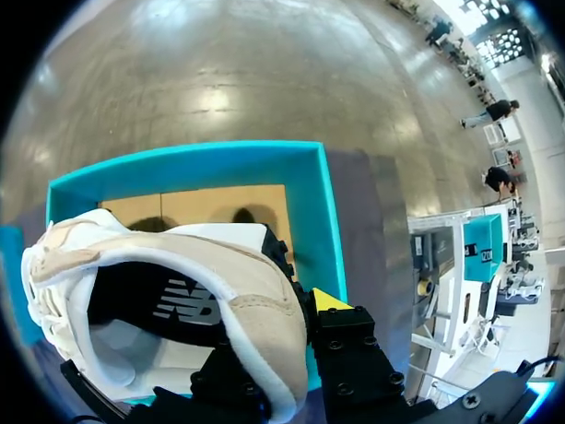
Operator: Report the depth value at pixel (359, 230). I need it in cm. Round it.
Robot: Roughly 37 cm
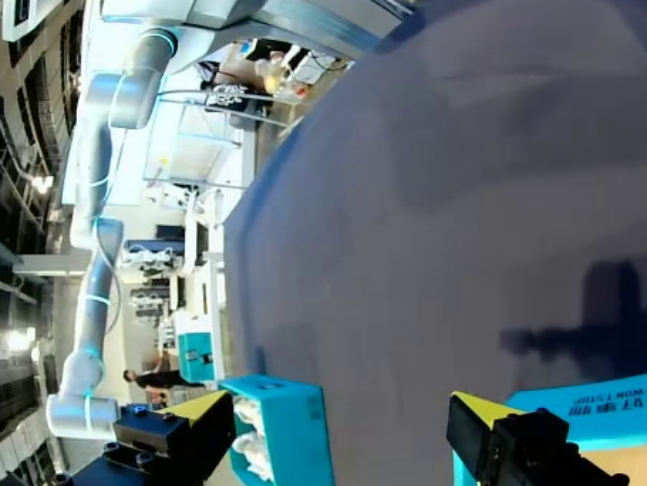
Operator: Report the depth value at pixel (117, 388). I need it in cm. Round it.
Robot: Roughly 567 cm
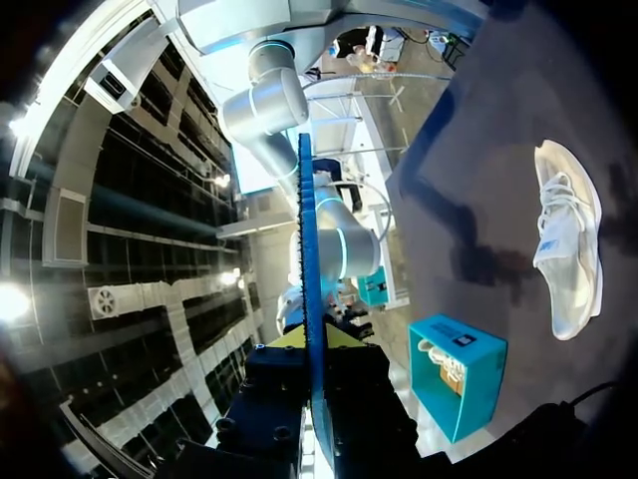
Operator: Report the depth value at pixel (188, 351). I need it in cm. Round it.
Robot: Roughly 451 cm
